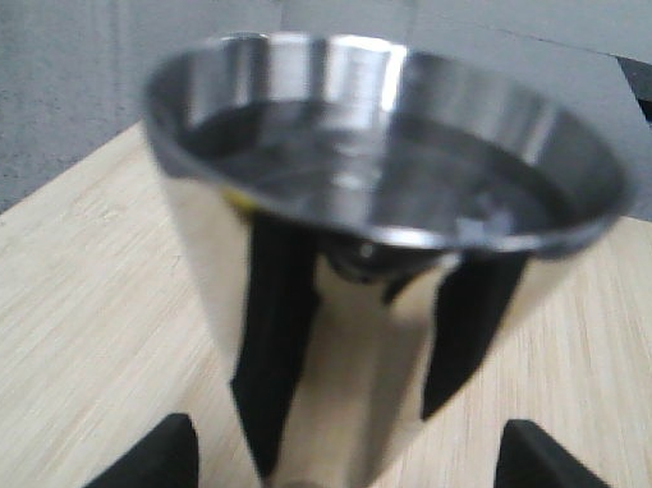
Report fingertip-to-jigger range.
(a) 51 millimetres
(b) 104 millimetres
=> a
